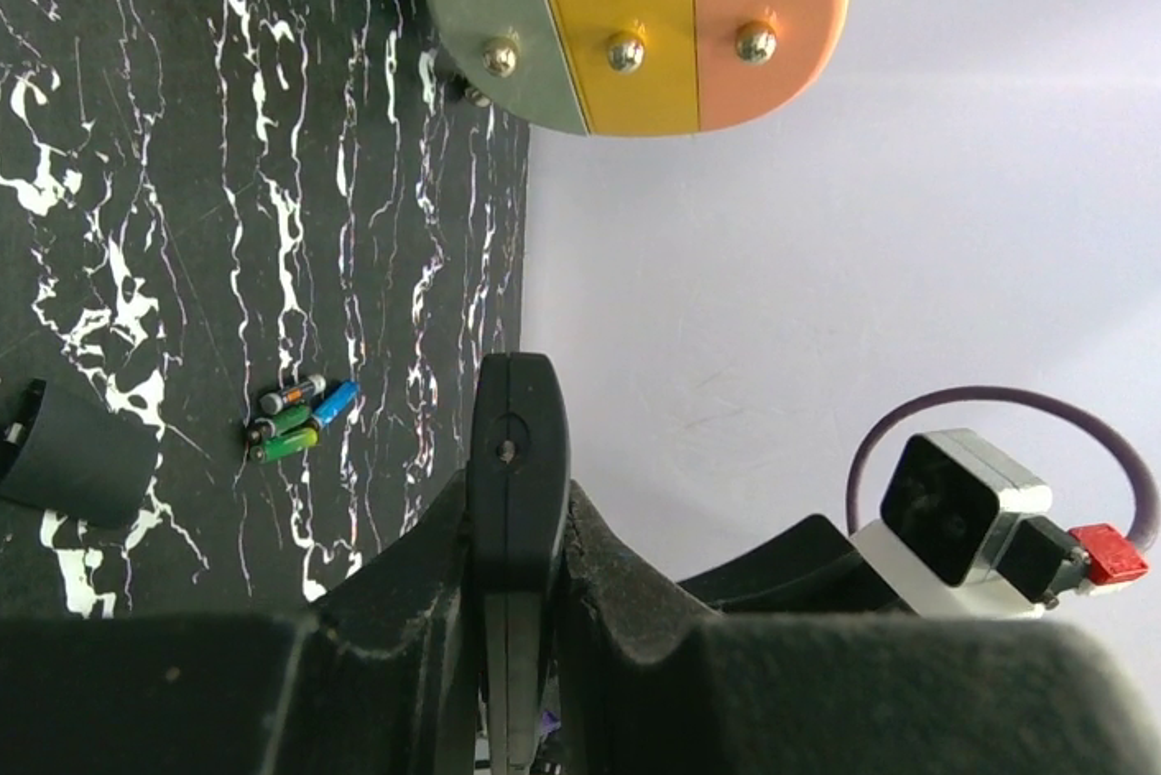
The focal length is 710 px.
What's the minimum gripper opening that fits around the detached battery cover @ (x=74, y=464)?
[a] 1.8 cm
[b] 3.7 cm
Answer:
b
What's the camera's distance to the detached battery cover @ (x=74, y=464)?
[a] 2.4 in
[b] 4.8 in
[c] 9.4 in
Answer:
c
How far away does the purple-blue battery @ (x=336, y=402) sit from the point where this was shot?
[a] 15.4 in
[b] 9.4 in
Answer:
a
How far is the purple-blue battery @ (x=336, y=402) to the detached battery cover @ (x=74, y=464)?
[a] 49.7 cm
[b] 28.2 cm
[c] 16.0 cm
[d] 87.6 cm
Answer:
c
